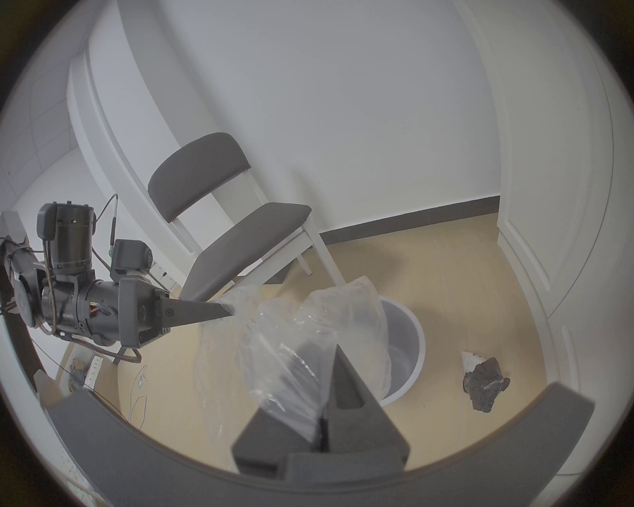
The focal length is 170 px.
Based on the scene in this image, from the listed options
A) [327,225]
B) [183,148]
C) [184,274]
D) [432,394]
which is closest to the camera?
[432,394]

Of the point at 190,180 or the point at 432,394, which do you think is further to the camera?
the point at 190,180

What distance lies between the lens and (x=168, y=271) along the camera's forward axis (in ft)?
4.05

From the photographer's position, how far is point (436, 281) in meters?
0.54

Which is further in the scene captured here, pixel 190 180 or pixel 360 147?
pixel 360 147

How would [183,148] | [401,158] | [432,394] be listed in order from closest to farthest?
1. [432,394]
2. [183,148]
3. [401,158]

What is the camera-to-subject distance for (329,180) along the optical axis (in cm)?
77.2

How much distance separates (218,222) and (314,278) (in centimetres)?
56.5

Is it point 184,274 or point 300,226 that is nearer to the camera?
point 300,226

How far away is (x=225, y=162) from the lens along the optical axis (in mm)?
539

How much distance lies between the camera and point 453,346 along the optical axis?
0.36m

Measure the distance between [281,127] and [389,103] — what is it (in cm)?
46.0

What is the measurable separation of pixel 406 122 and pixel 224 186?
826 mm

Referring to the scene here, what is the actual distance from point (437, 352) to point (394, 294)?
256 millimetres

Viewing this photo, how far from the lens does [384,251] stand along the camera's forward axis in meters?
0.79

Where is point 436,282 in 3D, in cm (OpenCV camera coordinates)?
(43.1, 10.1, 53.8)

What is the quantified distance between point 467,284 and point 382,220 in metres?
0.49

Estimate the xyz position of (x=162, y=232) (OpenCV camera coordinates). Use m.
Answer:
(-1.164, -0.168, 1.004)

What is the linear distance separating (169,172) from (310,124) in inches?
22.98

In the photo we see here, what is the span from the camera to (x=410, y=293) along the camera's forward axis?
0.56m

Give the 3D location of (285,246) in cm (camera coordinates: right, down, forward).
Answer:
(-7.5, -2.0, 39.4)

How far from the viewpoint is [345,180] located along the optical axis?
0.75m

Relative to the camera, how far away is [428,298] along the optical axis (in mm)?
513
